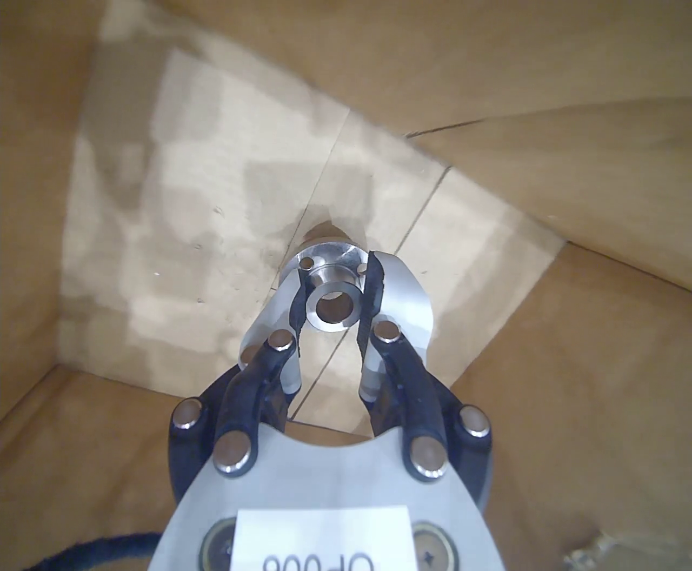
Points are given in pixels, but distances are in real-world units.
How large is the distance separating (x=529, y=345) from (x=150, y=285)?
24.7cm

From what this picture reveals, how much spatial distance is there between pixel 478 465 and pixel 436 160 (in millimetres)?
137

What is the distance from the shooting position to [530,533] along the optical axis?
12.8cm

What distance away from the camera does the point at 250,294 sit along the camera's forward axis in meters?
0.162

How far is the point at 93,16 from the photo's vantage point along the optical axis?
0.295 ft

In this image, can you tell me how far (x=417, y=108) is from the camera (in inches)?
3.43

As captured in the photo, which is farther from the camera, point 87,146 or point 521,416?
point 521,416

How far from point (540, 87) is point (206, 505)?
104mm

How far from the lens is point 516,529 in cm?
13.5

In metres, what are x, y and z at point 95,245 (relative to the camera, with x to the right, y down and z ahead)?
(-0.131, -0.018, 0.137)

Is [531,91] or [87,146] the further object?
[87,146]

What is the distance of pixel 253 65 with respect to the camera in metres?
0.112

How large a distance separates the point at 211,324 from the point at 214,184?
0.087 m

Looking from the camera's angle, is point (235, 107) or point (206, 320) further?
point (206, 320)

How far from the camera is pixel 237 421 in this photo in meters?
0.063

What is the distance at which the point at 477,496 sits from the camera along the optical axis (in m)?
0.055

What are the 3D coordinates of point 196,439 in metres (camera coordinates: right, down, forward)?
(-0.035, 0.041, 0.065)

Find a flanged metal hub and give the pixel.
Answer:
(324, 260)
